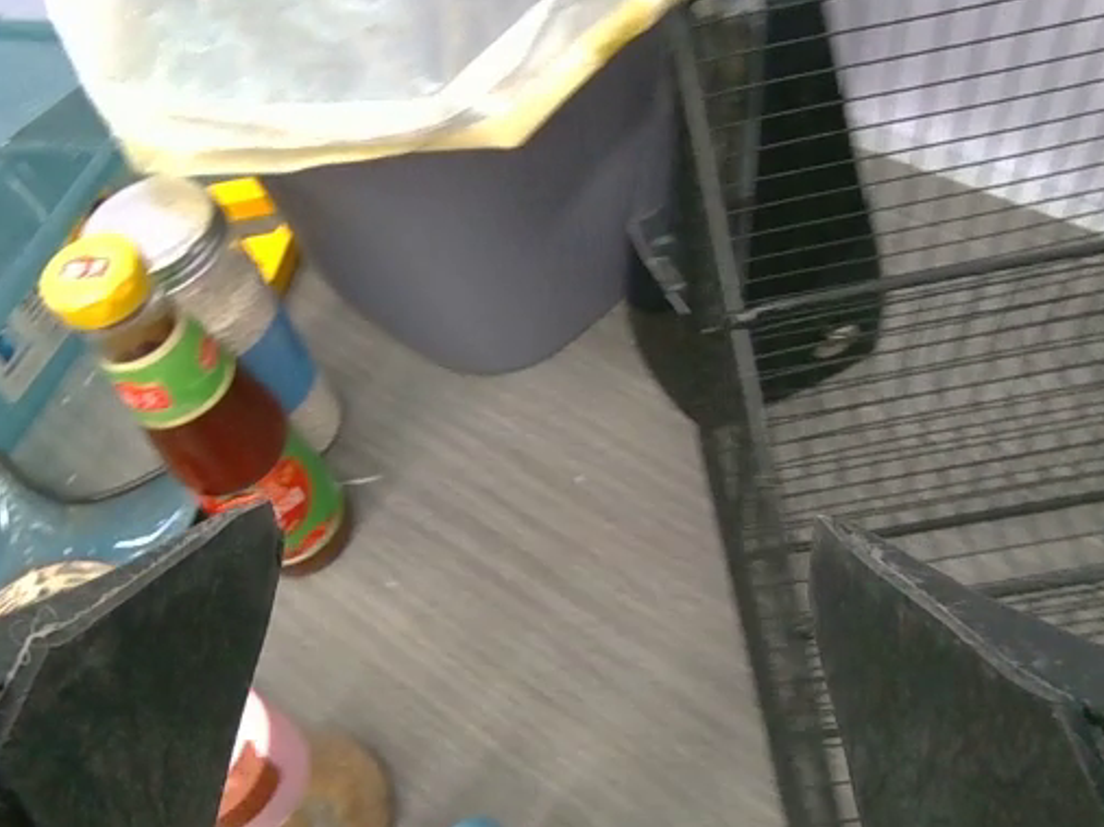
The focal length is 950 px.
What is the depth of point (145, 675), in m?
0.104
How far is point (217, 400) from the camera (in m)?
0.349
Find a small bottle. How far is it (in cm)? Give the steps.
Position in the image: (234, 452)
Endpoints: (152, 442), (236, 369)
Span in pixels = sqrt((236 - 152)^2 + (442 - 369)^2) = 111 px
True span ≈ 4.1 cm
Depth = focal length * true span / span in pixels = 950 * 4.1 / 111 = 35.1 cm
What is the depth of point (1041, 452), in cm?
42.1
